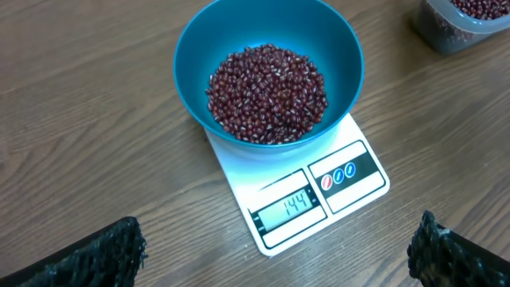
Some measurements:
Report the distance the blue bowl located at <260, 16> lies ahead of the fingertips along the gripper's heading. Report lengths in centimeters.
~25.4 cm
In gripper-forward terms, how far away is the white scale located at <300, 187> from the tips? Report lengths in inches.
~6.5 in
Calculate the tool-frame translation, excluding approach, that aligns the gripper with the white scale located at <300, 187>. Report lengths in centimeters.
right by 1.9 cm, down by 10.5 cm
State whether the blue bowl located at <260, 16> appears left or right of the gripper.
left
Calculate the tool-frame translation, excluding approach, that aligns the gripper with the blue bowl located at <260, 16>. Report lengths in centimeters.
left by 2.3 cm, up by 5.0 cm
